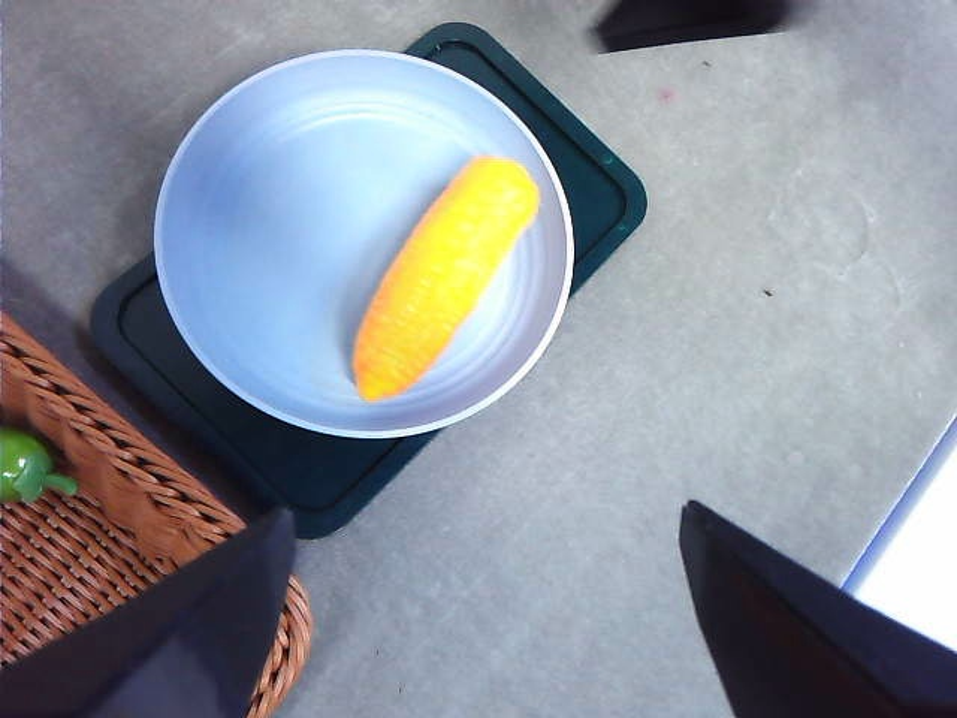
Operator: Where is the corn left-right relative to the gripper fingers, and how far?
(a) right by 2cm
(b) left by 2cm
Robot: (b) left by 2cm
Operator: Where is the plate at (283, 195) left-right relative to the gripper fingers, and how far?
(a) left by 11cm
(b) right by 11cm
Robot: (a) left by 11cm
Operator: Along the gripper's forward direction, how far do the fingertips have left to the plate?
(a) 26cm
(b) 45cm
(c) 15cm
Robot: (a) 26cm
